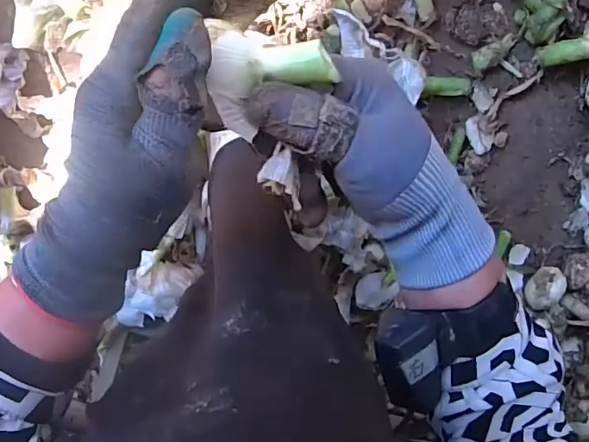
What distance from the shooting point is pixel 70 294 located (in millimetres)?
231

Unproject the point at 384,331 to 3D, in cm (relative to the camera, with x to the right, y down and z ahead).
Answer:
(5.3, 6.1, 29.4)

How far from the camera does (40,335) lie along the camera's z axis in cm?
23.1

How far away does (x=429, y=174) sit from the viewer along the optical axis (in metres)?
0.259

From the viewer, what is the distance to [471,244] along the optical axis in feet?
0.950

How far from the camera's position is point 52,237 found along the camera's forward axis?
23.2 centimetres

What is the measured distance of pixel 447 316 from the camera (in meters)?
0.305

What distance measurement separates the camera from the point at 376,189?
0.252 metres

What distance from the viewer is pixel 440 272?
297mm

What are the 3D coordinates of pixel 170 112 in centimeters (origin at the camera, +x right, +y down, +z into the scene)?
(-5.0, -4.4, 20.9)

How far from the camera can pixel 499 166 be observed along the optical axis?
23.20 inches

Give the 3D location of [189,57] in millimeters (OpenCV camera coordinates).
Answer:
(-41, -65, 204)

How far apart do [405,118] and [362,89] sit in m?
0.026
